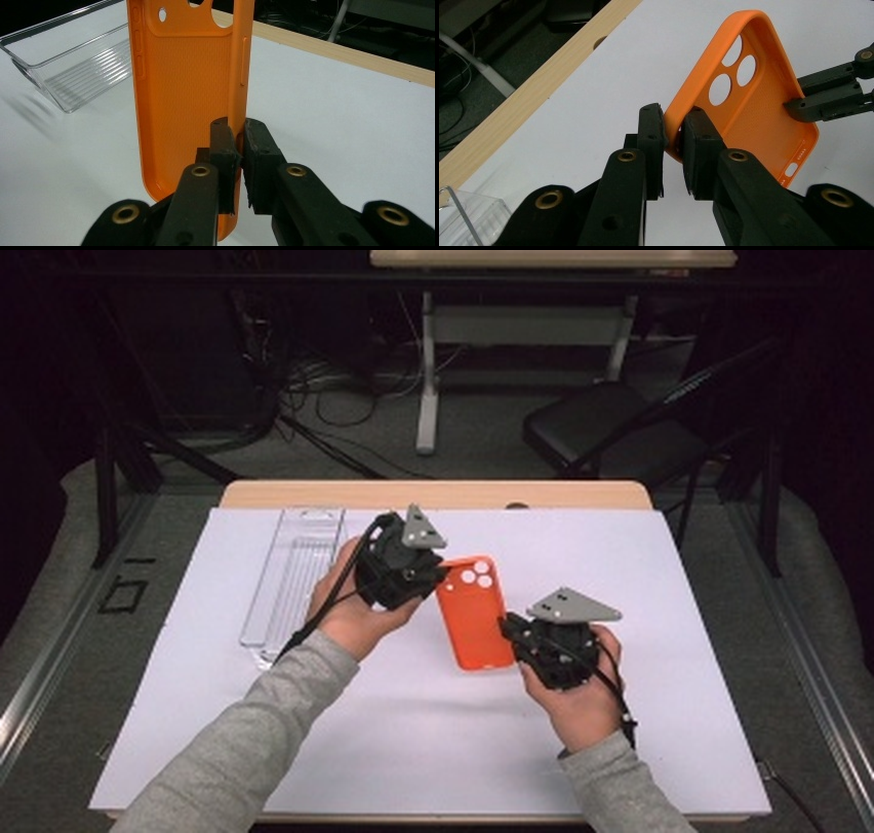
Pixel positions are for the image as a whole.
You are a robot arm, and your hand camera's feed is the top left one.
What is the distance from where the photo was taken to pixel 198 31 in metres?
0.094

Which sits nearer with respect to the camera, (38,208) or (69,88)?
(38,208)

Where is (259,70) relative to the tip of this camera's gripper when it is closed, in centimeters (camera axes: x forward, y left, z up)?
(23.3, -5.6, 8.8)

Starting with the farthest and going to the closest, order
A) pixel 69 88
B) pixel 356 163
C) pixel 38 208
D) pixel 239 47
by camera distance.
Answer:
pixel 69 88 → pixel 356 163 → pixel 38 208 → pixel 239 47

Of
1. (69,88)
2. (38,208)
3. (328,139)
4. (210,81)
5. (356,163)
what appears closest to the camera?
(210,81)

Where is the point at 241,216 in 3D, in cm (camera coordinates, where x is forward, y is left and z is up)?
(20.0, -2.2, -8.5)

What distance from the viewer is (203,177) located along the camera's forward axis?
67 millimetres

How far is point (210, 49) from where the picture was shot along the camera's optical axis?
9.5cm

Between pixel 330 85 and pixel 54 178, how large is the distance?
1.173 feet

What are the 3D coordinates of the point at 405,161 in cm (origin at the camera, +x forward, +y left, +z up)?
(23.5, -20.0, -4.1)

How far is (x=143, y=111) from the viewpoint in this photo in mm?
138

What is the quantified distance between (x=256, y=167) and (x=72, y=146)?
0.830 feet

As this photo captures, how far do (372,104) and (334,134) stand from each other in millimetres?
82

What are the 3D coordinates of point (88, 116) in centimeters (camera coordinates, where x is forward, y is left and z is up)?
(28.4, 16.5, 0.8)

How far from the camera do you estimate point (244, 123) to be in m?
0.095

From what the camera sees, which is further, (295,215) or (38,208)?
(38,208)

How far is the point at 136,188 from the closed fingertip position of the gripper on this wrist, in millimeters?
150

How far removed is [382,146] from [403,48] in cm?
179.3

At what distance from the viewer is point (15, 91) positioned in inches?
12.44

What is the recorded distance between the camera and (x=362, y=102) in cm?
29.5

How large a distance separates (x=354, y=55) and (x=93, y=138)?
44.9cm

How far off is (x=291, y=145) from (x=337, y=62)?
19.2cm

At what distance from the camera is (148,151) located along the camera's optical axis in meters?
0.157

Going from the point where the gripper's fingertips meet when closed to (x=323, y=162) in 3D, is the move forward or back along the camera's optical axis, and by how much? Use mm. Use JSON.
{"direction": "forward", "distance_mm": 123}

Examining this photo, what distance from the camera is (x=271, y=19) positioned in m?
1.806

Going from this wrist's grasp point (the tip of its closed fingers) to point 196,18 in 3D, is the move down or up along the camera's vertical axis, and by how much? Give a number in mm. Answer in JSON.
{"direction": "up", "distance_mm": 50}

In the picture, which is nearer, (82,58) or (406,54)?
(82,58)
